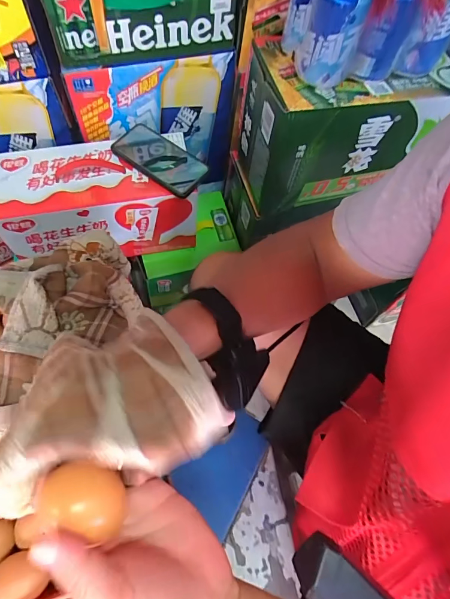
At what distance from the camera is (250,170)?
60.9 centimetres

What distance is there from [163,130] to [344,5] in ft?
1.147

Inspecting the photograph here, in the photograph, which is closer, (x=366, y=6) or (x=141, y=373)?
(x=141, y=373)

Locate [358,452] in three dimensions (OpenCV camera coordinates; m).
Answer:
(0.133, 0.155, 0.394)

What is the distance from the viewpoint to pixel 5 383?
1.015 feet

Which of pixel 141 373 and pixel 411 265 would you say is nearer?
pixel 141 373

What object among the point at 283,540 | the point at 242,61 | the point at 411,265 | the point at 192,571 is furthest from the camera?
the point at 283,540

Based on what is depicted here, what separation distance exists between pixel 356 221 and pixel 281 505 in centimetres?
68.3

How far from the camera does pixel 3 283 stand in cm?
34.6

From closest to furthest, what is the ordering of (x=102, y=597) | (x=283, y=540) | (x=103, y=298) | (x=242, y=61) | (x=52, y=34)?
1. (x=102, y=597)
2. (x=103, y=298)
3. (x=52, y=34)
4. (x=242, y=61)
5. (x=283, y=540)

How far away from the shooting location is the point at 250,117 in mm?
555

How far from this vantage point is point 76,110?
21.97 inches

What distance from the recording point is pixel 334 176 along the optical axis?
0.564 m

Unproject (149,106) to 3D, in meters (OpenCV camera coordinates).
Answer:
(-0.131, -0.332, 0.582)

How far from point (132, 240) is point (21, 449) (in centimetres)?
49.3

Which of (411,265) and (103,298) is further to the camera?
(103,298)

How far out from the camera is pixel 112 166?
54.7cm

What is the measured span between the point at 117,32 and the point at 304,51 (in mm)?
270

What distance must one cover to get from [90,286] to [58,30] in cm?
39.9

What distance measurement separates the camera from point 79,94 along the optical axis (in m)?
0.538

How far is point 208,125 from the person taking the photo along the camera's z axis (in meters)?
0.649

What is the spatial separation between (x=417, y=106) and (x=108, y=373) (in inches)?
20.24

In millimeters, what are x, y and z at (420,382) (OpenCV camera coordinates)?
(140, 58, 279)
